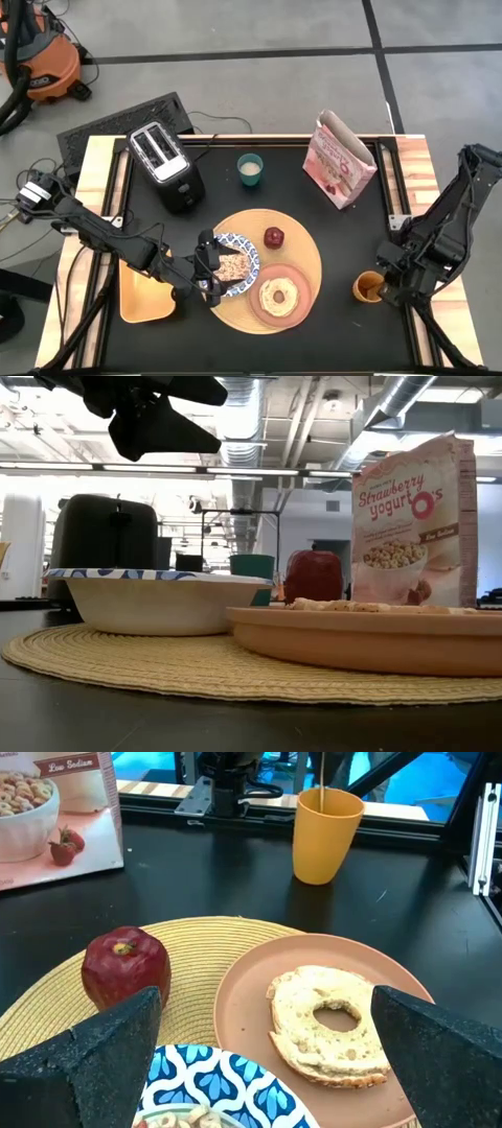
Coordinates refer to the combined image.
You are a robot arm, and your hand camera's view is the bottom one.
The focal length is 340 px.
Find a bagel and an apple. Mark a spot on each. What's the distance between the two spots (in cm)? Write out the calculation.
Bagel: pixel (329, 1025), depth ≈ 28.2 cm
Apple: pixel (126, 964), depth ≈ 23.4 cm
Difference across the image ≈ 16.4 cm
Depth difference = 28.2 - 23.4 = 4.8 cm
Straight-line distance = √(difference across the image² + depth difference²) = √(16.4² + 4.8²) = 17.1 cm
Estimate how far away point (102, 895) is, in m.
0.424
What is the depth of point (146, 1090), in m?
0.220
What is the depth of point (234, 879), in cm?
45.6
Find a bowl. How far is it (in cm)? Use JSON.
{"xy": [211, 1089], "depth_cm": 22.3}
